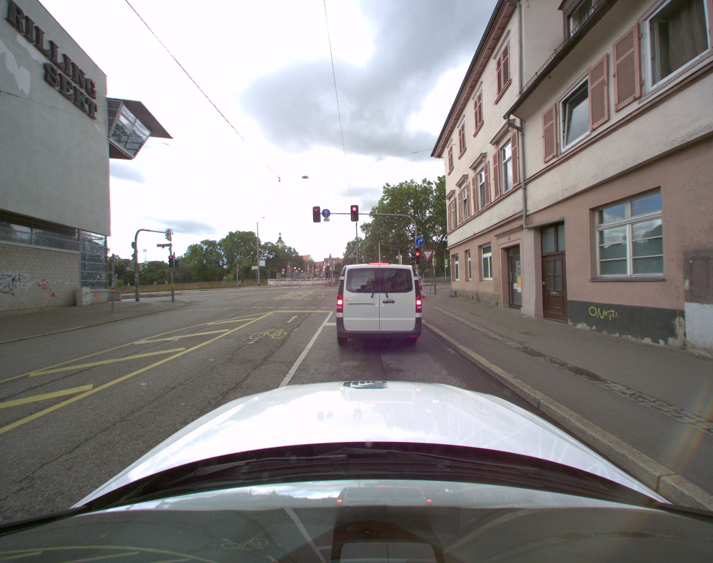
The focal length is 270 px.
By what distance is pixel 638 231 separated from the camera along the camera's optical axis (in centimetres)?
581

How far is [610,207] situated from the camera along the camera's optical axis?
6456 mm

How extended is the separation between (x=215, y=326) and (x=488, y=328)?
27.5 ft

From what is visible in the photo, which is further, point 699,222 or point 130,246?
point 130,246

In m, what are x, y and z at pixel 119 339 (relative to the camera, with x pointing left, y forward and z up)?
(6.55, 7.23, -1.59)

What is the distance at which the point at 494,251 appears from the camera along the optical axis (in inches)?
473

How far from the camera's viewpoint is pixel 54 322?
11.0 metres

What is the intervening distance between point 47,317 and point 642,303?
21407 millimetres

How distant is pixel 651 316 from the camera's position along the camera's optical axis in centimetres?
539

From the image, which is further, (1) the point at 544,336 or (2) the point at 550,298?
(2) the point at 550,298

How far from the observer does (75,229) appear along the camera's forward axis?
15474mm

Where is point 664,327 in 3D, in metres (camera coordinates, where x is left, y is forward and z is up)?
(-5.88, 5.17, -0.91)

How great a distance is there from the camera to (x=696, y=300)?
4686 mm

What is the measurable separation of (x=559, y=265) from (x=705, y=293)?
3818 mm

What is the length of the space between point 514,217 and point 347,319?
808 cm

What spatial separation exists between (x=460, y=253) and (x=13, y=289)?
23.6m

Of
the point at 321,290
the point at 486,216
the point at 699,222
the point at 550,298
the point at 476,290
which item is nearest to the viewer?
the point at 699,222

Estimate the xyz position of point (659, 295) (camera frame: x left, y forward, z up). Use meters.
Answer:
(-5.90, 5.28, -0.32)

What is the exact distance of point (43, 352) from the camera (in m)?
6.10

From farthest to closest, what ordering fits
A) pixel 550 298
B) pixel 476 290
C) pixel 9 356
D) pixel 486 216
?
1. pixel 476 290
2. pixel 486 216
3. pixel 550 298
4. pixel 9 356

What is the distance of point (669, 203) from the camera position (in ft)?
16.6

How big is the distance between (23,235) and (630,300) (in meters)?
24.6
